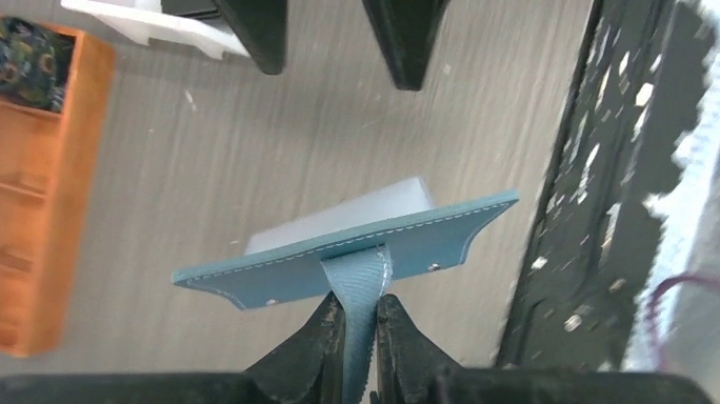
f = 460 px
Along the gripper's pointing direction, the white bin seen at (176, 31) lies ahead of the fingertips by 333 mm.
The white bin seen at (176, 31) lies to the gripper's left.
